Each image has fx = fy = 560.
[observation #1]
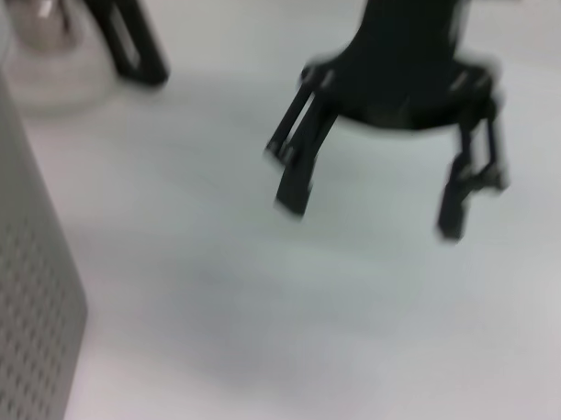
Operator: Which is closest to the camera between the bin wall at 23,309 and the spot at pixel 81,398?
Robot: The bin wall at 23,309, it seems.
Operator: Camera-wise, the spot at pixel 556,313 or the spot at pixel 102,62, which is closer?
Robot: The spot at pixel 556,313 is closer.
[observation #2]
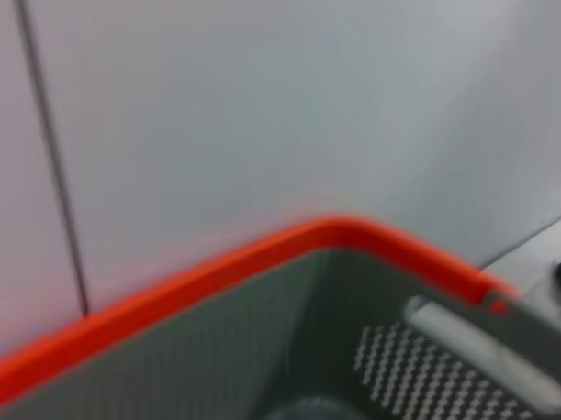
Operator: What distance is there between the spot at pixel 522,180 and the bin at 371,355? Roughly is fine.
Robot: Roughly 0.34 m.
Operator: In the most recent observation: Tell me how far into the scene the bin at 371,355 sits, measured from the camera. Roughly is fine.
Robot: I'd say 0.44 m.
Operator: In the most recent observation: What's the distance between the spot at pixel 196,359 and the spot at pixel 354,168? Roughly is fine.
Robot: About 0.19 m.
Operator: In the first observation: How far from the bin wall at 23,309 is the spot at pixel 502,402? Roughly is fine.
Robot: Roughly 0.26 m in a straight line.
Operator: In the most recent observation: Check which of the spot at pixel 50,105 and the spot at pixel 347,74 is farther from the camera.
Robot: The spot at pixel 347,74 is further.
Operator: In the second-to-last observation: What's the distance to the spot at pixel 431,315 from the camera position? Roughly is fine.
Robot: It's roughly 0.35 m from the lens.
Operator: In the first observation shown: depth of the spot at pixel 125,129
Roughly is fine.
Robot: I'd estimate 0.44 m.
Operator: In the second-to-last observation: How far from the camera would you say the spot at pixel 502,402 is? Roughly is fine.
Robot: It's roughly 0.32 m from the lens.
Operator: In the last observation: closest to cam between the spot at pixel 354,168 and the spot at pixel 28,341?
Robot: Closer: the spot at pixel 28,341
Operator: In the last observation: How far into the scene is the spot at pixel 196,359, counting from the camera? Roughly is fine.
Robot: 0.39 m.
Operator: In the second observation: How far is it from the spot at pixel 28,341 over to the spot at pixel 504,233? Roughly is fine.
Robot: Roughly 0.57 m in a straight line.
